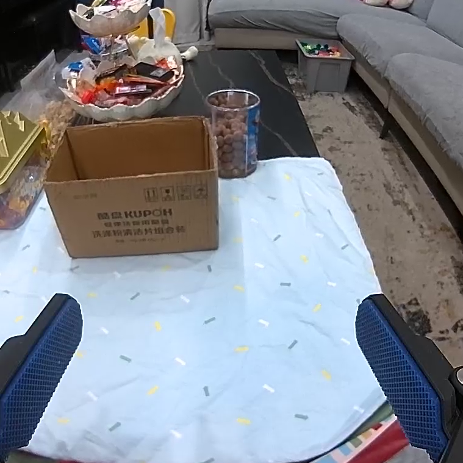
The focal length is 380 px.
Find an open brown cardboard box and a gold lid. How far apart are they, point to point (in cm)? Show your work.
Open brown cardboard box: at (137, 188), depth ~ 47.1 cm
Gold lid: at (0, 166), depth ~ 55.7 cm
Difference in the image plane ~ 26.7 cm
Depth difference = 55.7 - 47.1 = 8.6 cm
Distance = sqrt(difference in the image plane**2 + depth difference**2) = sqrt(26.7**2 + 8.6**2) = 28.1 cm
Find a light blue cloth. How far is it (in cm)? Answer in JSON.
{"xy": [165, 337], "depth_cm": 44.9}
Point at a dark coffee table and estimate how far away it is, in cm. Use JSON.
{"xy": [244, 69], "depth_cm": 113.9}
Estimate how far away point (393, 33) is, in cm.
152.9
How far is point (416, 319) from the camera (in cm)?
87.3
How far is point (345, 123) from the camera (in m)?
1.67
